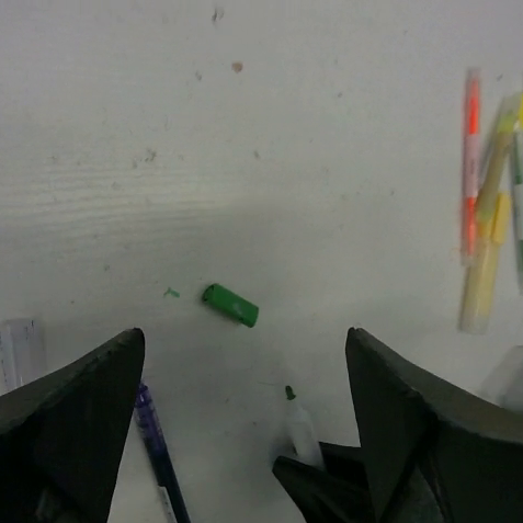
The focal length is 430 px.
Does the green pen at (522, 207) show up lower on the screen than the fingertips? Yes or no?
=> No
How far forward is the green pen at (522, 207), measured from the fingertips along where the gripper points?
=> Approximately 8.0 inches
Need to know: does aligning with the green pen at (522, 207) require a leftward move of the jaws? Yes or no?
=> No
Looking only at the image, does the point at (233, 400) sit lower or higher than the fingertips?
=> Lower
